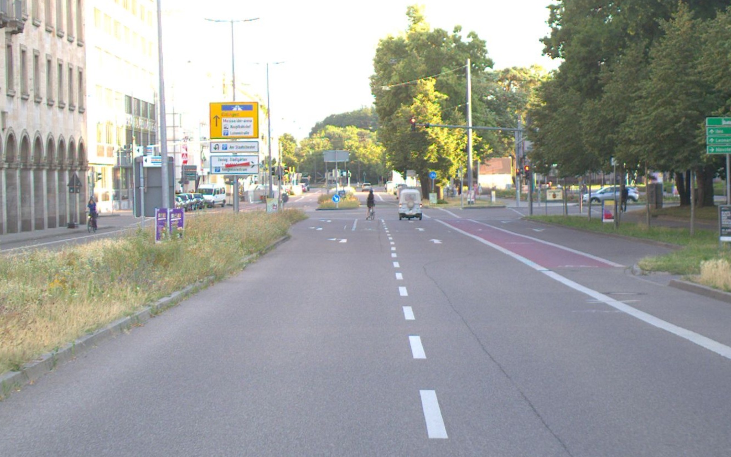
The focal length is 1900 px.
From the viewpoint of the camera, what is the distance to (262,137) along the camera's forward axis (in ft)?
250

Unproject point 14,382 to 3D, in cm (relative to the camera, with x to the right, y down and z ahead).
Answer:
(-269, 118, 1452)

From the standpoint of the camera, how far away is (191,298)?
26641mm

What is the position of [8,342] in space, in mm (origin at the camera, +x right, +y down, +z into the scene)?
(-2966, 939, 15723)

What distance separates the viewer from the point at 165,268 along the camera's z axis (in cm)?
2767

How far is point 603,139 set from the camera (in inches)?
3107

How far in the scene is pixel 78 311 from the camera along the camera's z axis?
2090 centimetres

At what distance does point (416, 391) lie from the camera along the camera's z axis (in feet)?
50.1

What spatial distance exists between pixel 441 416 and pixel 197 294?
47.7 ft

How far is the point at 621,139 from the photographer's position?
80090 mm

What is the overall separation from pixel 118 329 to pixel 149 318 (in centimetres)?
208

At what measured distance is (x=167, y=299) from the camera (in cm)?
2464

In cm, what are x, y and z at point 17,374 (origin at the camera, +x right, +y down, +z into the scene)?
(-274, 114, 1488)

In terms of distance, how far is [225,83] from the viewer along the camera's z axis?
2991 inches

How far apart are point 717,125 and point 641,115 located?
1874 centimetres
